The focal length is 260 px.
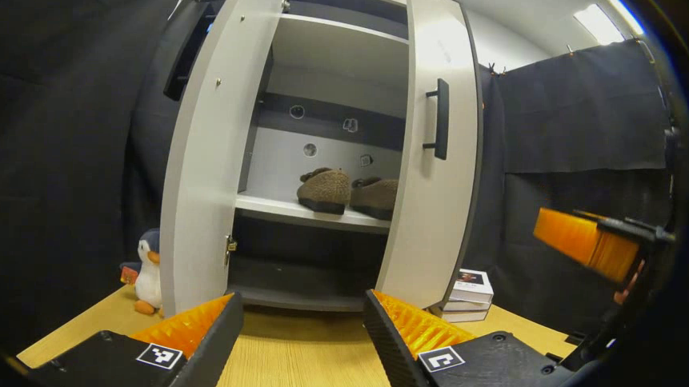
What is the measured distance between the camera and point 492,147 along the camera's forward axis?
1117 millimetres

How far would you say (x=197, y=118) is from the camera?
17.3cm

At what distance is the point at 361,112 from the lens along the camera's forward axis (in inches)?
26.79

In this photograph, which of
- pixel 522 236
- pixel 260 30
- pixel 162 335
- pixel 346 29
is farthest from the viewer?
pixel 522 236

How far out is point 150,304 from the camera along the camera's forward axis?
399 millimetres

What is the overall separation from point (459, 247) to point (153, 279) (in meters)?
0.679

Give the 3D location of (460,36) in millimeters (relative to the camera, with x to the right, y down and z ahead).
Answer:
(304, -431, 472)

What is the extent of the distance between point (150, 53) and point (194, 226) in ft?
2.888

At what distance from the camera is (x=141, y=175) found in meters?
0.678

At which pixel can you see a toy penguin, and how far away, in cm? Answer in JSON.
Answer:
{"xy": [148, 281], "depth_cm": 39.7}

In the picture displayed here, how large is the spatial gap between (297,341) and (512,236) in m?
1.200

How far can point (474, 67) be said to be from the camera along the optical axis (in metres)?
0.497

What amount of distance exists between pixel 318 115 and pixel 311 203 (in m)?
0.349

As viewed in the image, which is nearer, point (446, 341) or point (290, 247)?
point (446, 341)

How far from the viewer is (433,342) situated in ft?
0.279

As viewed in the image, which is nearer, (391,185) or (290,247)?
(391,185)

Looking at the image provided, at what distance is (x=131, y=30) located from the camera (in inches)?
16.73

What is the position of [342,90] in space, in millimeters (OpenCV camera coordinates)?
(-1, -324, 661)
